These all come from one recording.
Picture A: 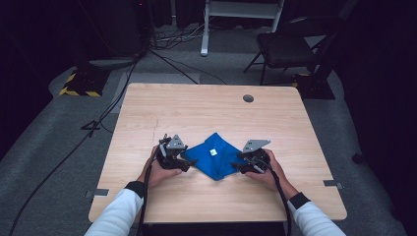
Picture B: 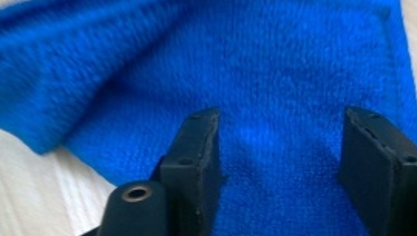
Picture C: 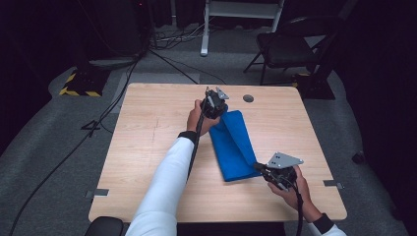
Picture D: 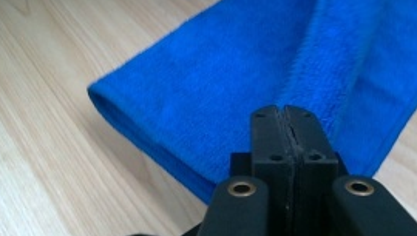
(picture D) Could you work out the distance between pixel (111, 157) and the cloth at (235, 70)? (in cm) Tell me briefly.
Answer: About 8.7 cm, straight-line.
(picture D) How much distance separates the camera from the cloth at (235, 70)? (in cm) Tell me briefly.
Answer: Approximately 20.7 cm.
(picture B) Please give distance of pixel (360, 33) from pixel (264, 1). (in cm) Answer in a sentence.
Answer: The distance is about 3.7 cm.
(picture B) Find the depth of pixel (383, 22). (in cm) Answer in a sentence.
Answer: Pixel (383, 22) sits about 12.3 cm away.
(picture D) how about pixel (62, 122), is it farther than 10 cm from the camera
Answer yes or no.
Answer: yes
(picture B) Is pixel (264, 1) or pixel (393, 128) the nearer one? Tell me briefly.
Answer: Looks like pixel (393, 128).
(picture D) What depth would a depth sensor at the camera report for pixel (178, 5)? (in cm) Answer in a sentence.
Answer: I'd estimate 23.7 cm.
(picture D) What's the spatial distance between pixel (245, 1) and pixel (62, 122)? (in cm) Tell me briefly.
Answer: About 14.5 cm, straight-line.
